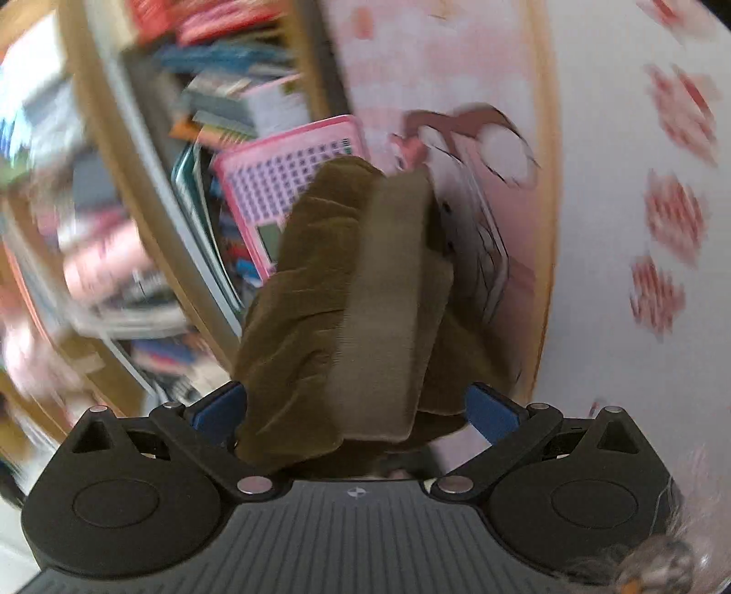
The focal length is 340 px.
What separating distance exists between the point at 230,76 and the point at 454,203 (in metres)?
0.388

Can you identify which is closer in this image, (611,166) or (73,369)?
(611,166)

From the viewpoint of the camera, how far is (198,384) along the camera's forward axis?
61.0 centimetres

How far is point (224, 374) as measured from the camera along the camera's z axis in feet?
1.971

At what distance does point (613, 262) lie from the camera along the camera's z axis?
0.122 meters

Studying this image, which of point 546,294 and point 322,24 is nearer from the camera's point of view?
point 546,294

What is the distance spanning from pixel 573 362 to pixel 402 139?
0.240 metres

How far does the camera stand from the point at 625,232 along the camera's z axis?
0.357 ft

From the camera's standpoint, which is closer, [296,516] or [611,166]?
[296,516]

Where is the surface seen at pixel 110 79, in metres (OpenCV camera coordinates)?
(-0.375, -0.348, 0.337)

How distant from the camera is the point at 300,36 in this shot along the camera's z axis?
1.102 feet

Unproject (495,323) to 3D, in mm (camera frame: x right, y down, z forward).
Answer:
(115, 15, 259)

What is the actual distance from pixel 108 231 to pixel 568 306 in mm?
553

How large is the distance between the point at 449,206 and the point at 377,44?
0.163 metres

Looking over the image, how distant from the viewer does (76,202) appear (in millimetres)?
342

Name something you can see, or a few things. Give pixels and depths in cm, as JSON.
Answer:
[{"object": "cartoon-printed tablecloth", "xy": [593, 137], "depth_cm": 10.4}, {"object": "pink board", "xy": [283, 183], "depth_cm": 44.7}]

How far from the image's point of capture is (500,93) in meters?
0.145

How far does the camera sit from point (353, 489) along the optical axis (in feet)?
0.183
